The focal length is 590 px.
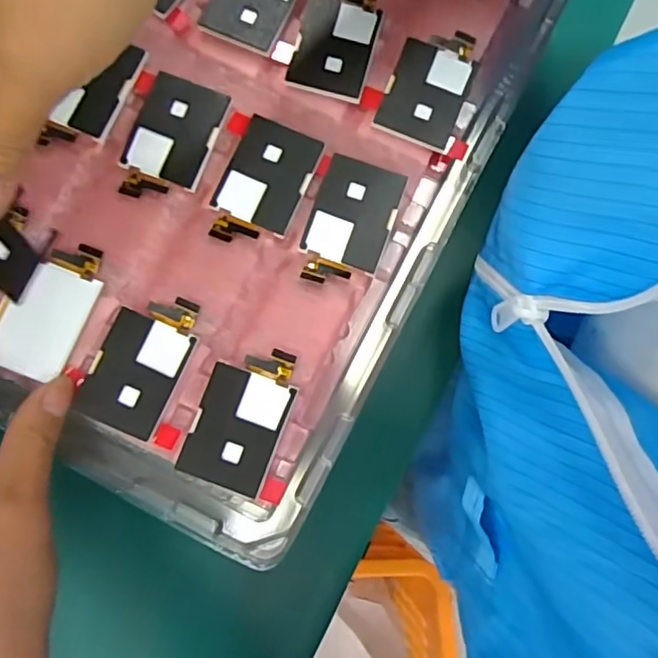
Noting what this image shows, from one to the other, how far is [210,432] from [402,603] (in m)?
0.66

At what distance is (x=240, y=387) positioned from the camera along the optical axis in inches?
9.46

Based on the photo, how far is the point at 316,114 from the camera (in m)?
0.27

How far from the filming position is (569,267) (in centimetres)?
20.5

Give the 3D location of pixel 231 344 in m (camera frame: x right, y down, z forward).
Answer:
(-0.041, 0.007, 0.248)

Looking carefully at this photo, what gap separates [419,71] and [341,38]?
0.04m

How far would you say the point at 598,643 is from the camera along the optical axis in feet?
0.64

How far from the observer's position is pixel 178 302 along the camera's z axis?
0.25 m

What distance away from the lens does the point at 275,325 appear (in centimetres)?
25.0

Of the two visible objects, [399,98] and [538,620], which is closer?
[538,620]

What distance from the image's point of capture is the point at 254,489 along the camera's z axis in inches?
9.20

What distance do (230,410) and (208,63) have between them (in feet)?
0.52

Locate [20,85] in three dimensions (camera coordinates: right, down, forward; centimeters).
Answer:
(-8.7, -6.9, 16.7)

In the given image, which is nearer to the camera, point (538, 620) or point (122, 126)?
point (538, 620)

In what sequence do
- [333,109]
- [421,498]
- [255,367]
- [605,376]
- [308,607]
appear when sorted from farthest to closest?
1. [421,498]
2. [308,607]
3. [333,109]
4. [255,367]
5. [605,376]

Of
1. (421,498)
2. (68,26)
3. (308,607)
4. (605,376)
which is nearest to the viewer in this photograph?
(68,26)

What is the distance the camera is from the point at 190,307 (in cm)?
24.8

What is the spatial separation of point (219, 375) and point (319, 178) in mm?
97

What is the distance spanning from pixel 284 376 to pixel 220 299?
43 mm

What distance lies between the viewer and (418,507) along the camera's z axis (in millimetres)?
427

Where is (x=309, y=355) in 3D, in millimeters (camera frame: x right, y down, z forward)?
(-8, 11, 247)

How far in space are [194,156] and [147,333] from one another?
80 millimetres
